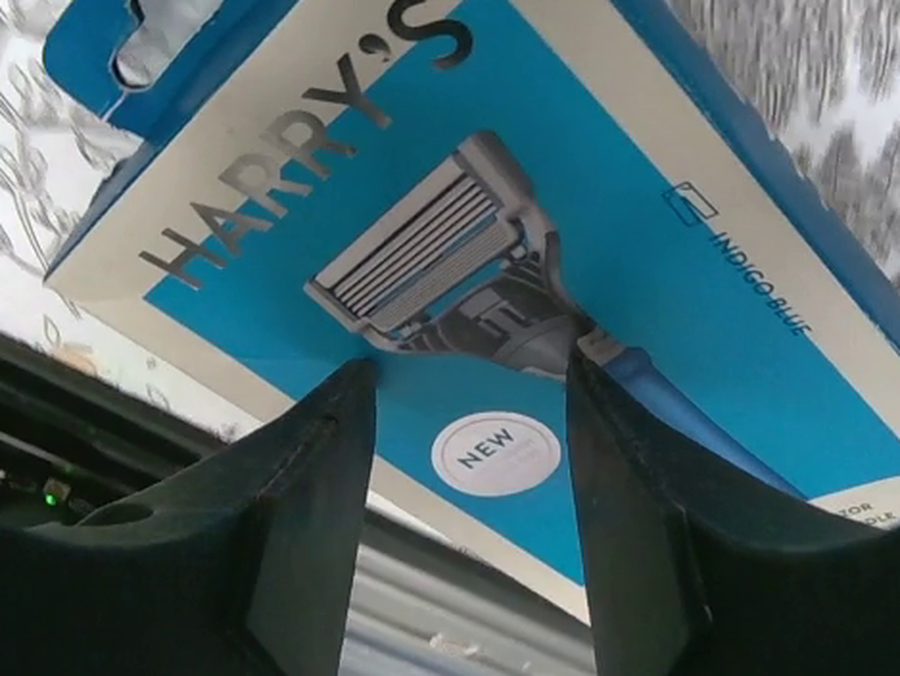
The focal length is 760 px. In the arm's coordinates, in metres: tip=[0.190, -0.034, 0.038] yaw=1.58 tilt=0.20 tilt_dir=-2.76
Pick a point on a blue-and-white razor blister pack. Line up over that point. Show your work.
Blue-and-white razor blister pack: at (444, 152)
Going straight down, the gripper lands at: (469, 374)
Offset right in the image ≈ -0.004 m
Offset up in the image ≈ 0.052 m
Image right, in the arm's axes = (cos(yaw), sin(yaw)) = (cos(1.58), sin(1.58)) = (-0.009, 1.000)
Image up, in the arm's axes = (-sin(yaw), cos(yaw)) = (-1.000, -0.009)
Move = offset right * image right + offset up * image up = -0.004 * (-0.009, 1.000) + 0.052 * (-1.000, -0.009) = (-0.052, -0.004) m
Target = tip + move = (0.190, -0.034) + (-0.052, -0.004) = (0.138, -0.038) m
Distance to move = sqrt((-0.052)^2 + (-0.004)^2) = 0.052 m
Lined up before the move (within 0.02 m)? 0.052 >= 0.02, so no
